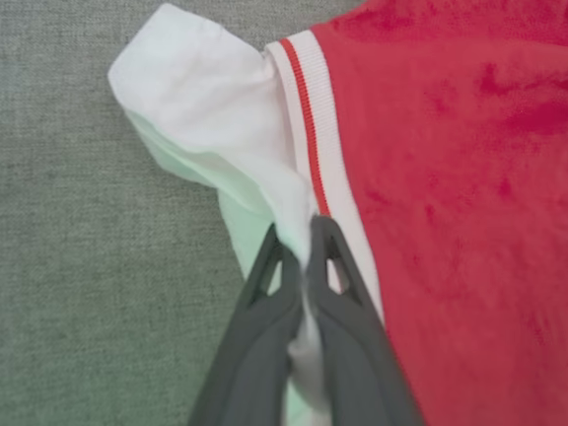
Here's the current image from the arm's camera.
camera distance the point at (212, 266) minus the point at (354, 315) (cm):
7
the point at (278, 18) z distance from camera (cm):
17
measured depth of the point at (132, 378) (cm):
14
range to the point at (210, 322) (cm):
14
camera-to-point at (147, 95) distance (cm):
13
